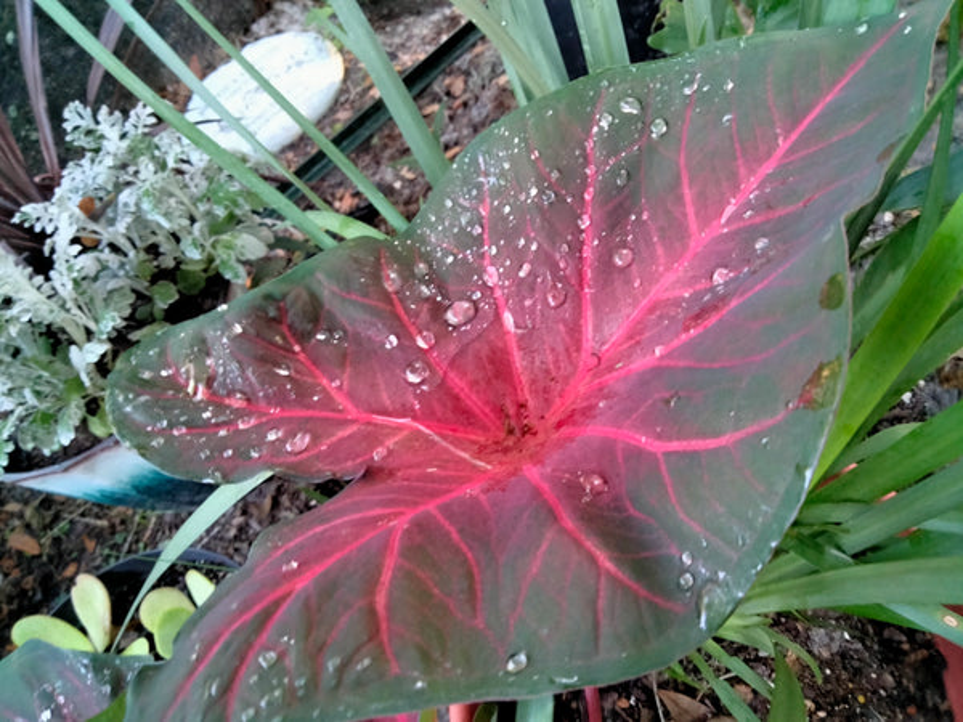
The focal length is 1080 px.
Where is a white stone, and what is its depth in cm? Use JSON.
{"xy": [291, 79], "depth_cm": 92.8}
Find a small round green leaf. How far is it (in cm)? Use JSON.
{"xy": [50, 632], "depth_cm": 63.1}
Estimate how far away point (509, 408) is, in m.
0.42
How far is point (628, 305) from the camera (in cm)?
40.7
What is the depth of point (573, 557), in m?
0.37
